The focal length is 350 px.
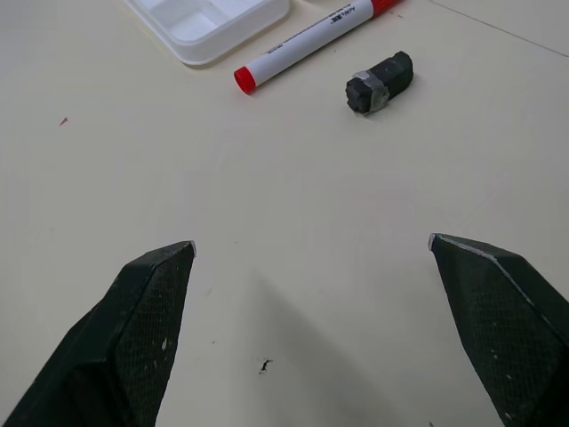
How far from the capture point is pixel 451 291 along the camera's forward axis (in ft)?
0.302

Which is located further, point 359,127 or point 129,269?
point 359,127

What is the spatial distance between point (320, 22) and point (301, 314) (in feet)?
0.560

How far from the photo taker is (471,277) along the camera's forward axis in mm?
81

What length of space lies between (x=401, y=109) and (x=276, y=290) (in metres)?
0.118

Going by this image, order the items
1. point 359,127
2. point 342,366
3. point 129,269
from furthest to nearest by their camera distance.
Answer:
point 359,127 → point 342,366 → point 129,269

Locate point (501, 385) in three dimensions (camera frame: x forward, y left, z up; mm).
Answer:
(71, -45, -35)

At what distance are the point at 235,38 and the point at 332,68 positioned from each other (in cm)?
7.1

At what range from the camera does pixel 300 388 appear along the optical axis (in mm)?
125

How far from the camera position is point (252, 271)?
0.150 metres

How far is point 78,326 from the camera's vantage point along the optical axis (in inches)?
2.41

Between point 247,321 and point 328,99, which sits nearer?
point 247,321

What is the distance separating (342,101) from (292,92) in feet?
0.099

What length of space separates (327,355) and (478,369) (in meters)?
0.059

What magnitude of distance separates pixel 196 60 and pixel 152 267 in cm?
19.0

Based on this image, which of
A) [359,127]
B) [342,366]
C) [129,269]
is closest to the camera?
[129,269]

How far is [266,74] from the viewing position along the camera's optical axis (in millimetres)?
204

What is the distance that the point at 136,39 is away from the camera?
0.252 m

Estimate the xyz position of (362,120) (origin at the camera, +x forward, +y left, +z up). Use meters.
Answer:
(0.188, -0.044, 0.050)

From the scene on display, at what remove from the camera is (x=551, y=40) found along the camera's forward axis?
0.652 ft

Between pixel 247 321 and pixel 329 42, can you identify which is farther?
pixel 329 42

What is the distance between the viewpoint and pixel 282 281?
5.75 inches

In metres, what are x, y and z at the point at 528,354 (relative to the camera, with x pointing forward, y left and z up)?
(0.063, -0.045, -0.026)
